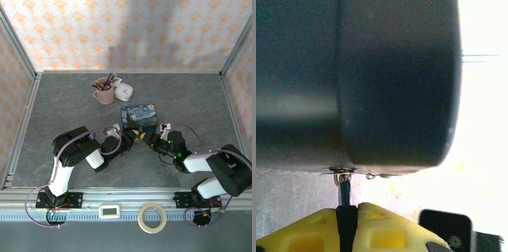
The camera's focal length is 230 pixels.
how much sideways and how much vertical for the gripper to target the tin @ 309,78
Move the gripper 0.9cm to the left and 6.1cm up.
